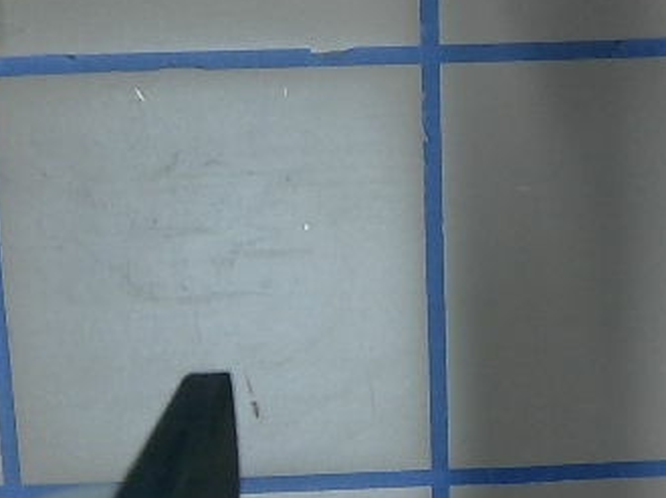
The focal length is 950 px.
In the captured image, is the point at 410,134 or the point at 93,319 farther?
the point at 93,319

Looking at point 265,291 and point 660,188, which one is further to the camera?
point 265,291

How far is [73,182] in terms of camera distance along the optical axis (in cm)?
52.2

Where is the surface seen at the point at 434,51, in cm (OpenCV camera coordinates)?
(5.3, -10.4, 48.9)

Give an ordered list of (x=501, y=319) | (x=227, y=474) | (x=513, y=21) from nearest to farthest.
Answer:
1. (x=227, y=474)
2. (x=513, y=21)
3. (x=501, y=319)

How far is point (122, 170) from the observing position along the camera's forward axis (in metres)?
0.519

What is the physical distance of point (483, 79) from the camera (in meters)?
0.490

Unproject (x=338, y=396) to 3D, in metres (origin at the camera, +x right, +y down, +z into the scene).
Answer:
(0.004, 0.081, 0.537)

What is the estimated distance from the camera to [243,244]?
522 millimetres

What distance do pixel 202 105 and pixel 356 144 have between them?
83 millimetres

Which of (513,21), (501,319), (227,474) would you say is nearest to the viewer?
(227,474)

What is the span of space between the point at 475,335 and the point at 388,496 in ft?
0.347

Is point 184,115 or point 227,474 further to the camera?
point 184,115

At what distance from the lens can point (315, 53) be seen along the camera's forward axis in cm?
49.5

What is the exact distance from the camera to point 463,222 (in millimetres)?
508

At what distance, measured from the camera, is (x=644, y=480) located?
0.533m

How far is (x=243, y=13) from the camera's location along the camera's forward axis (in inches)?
19.44

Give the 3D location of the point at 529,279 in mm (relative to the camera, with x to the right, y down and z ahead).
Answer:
(107, 17, 512)

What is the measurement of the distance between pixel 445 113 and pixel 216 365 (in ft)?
0.614

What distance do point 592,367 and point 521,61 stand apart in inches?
6.89

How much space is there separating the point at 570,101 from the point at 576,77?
0.013m

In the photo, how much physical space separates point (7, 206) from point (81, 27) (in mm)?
105

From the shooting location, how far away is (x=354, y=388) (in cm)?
53.5
